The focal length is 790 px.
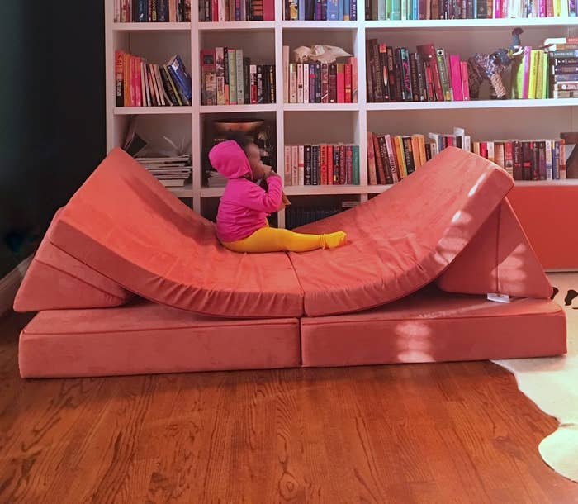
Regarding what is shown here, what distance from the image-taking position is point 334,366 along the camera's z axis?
2.71 m

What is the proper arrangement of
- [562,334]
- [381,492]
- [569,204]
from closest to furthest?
1. [381,492]
2. [562,334]
3. [569,204]

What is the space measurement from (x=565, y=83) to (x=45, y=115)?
2707mm

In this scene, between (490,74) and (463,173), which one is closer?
(463,173)

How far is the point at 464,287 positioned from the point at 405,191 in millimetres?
771

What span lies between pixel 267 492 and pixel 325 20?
9.03 feet

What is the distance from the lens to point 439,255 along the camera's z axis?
2.70m

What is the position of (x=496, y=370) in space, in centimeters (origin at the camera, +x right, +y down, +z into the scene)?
(70, 40, 265)

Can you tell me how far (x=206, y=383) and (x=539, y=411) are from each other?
41.3 inches

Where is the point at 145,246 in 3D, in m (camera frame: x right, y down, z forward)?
(-0.50, -0.02, 2.74)

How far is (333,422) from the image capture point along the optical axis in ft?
7.43

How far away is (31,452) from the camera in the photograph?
2105 millimetres

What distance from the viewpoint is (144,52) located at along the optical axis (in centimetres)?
434

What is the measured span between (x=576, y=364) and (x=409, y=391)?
0.62 meters

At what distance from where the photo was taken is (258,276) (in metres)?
2.87

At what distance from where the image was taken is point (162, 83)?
4.00 meters

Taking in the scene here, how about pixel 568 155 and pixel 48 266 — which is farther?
pixel 568 155

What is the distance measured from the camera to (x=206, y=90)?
4020 mm

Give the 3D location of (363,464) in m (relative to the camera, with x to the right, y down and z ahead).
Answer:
(0.19, 0.54, 2.00)

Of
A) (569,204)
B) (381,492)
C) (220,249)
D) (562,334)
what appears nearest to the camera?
(381,492)

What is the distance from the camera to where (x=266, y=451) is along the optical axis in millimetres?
2090

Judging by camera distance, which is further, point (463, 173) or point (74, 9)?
point (74, 9)

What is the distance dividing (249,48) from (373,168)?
3.23 ft
